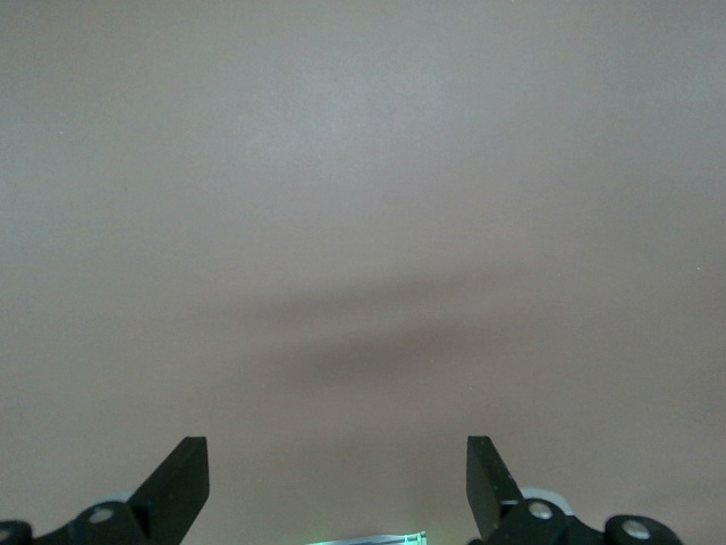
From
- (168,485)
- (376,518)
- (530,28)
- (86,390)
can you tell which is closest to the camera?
(168,485)

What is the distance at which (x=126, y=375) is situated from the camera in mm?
603

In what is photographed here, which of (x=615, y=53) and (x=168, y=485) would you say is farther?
(x=615, y=53)

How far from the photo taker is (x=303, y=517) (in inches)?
25.93

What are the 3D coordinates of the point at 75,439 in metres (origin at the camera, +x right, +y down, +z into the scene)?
(-0.416, 0.232, 0.622)

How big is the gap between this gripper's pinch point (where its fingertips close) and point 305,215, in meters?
0.427

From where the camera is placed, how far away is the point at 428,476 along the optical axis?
0.649 meters

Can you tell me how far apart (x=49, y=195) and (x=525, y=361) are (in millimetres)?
663

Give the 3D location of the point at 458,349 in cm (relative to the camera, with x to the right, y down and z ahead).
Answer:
(12.7, 9.9, 60.7)

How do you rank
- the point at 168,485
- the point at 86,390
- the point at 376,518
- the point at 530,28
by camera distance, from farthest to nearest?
the point at 376,518 → the point at 86,390 → the point at 530,28 → the point at 168,485

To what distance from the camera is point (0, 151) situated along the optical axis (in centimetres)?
53.5

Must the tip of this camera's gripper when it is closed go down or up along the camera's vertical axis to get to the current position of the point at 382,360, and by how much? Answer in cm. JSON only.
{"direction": "down", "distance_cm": 5.2}

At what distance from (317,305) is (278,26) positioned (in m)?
0.343

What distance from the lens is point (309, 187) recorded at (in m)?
0.554

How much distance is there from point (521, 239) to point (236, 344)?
40.5 cm

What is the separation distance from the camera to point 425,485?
2.139 feet

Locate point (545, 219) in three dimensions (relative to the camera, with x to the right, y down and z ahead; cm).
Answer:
(23.2, -7.5, 57.0)

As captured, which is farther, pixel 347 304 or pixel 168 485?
pixel 347 304

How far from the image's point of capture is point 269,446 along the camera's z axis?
2.072 ft

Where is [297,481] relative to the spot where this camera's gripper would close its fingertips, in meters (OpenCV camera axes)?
(-0.091, 0.239, 0.481)

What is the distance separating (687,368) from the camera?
621 mm

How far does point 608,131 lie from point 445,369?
0.373 metres

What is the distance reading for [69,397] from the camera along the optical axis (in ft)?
1.995

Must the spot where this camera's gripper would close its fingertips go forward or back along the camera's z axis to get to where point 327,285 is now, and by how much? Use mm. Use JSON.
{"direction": "forward", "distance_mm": 418}

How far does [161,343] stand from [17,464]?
28.9 cm

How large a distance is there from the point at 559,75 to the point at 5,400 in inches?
33.48
